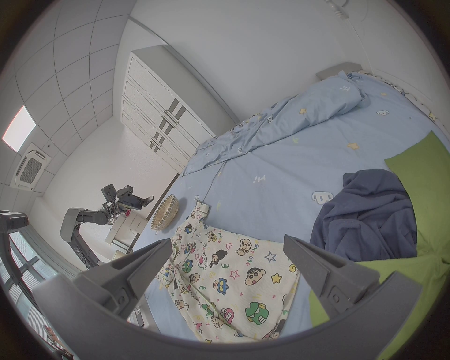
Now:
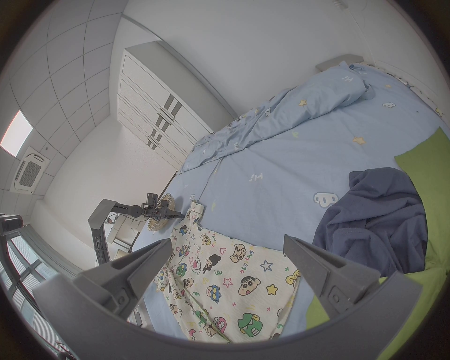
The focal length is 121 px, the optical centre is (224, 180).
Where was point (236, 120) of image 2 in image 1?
[239, 125]
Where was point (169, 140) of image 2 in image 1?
[171, 143]
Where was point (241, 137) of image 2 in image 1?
[244, 141]
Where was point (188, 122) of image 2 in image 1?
[191, 126]
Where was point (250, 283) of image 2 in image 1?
[256, 274]
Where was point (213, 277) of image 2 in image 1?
[220, 270]
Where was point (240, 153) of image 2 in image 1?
[243, 157]
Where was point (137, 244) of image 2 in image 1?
[137, 244]
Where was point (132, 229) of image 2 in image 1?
[131, 230]
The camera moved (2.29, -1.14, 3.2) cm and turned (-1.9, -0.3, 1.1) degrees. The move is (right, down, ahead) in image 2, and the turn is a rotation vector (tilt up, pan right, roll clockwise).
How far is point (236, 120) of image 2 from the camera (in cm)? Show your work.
Match in image 1: (239, 125)
Lens distortion: small
Without the rotation = (239, 125) rotated by (1.9, 0.3, -1.1) degrees = (239, 120)
Parallax in x = 239 − 236 = 3 px, too small to triangulate
Depth ≈ 102.9 cm
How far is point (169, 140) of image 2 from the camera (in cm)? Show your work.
Match in image 1: (171, 143)
Lens distortion: too large to triangulate
Depth ≈ 177.9 cm
